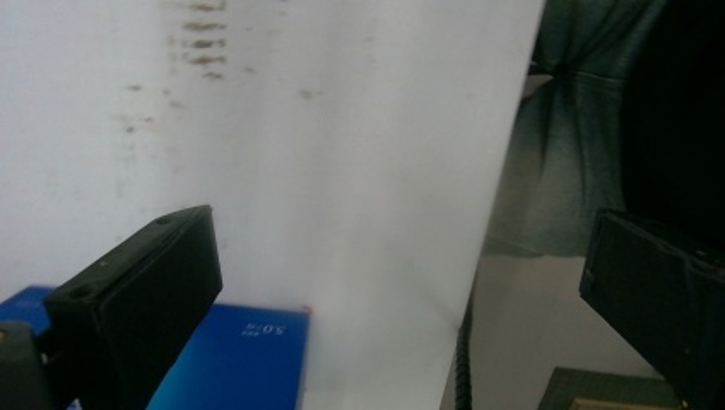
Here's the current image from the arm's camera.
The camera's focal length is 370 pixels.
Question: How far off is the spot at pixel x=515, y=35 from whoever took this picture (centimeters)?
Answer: 26.8

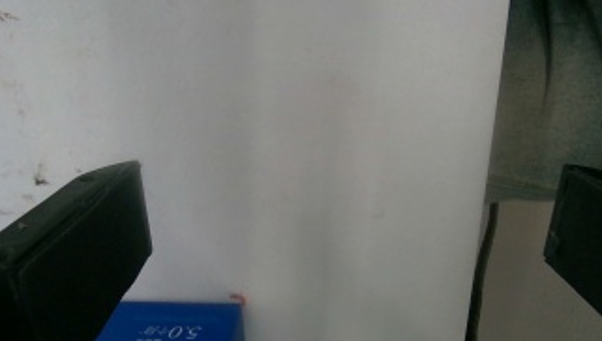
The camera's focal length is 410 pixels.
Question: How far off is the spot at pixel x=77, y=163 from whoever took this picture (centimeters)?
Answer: 23.3

